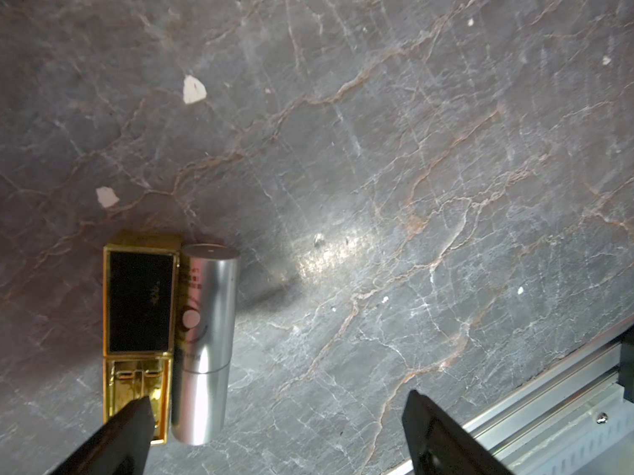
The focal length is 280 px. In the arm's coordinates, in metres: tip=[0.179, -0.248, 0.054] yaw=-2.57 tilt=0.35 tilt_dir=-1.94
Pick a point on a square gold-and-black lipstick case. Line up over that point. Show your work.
Square gold-and-black lipstick case: pixel (142, 258)
Going straight down, the gripper lands at: (252, 337)
Offset right in the picture ≈ -0.040 m
Offset up in the picture ≈ 0.047 m
Picture right, in the arm's axes = (cos(yaw), sin(yaw)) = (cos(-2.57), sin(-2.57)) = (-0.841, -0.541)
Picture up, in the arm's axes = (-sin(yaw), cos(yaw)) = (0.541, -0.841)
Move = offset right × picture right + offset up × picture up = -0.040 × (-0.841, -0.541) + 0.047 × (0.541, -0.841) = (0.059, -0.018) m
Goal = tip + move = (0.179, -0.248) + (0.059, -0.018) = (0.238, -0.266) m
Length of the move = √(0.059² + (-0.018)²) = 0.062 m
Already lined up (within 0.02 m)? 0.062 ≥ 0.02, so no
